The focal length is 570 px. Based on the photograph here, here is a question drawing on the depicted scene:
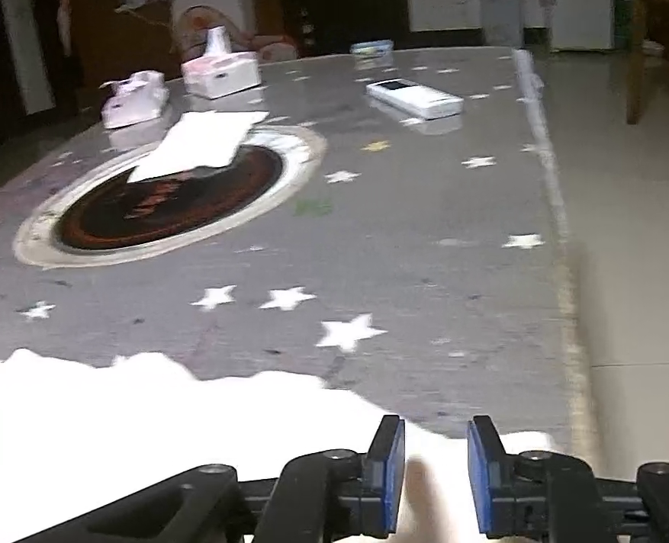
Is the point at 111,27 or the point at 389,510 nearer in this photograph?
the point at 389,510

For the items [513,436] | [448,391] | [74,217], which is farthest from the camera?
[74,217]

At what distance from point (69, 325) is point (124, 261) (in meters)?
0.077

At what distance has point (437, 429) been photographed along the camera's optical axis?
22.1 centimetres

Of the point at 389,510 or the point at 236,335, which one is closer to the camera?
the point at 389,510

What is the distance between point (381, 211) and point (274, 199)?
0.099 meters

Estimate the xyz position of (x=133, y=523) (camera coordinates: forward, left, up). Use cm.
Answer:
(7.4, 3.1, -3.6)

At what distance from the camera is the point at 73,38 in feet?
11.578

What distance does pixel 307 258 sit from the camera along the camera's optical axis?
0.358 meters

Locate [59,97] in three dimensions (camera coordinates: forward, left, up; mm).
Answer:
(4252, 2373, 1450)

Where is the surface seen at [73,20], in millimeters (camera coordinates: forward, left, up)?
(3445, 1915, 1751)

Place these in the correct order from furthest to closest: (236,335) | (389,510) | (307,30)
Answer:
(307,30)
(236,335)
(389,510)

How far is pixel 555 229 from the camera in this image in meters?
0.344

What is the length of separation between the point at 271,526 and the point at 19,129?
534.1 centimetres

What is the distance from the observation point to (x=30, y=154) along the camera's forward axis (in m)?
3.687

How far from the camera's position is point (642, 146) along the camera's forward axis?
2.187 m

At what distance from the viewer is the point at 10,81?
4245 mm

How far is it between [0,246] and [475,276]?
45.1cm

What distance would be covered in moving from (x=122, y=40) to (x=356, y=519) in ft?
13.646

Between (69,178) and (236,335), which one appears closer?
(236,335)

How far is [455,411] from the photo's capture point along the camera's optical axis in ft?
0.746

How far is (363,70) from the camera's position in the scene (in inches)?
33.34

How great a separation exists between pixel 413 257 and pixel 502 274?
2.24 inches
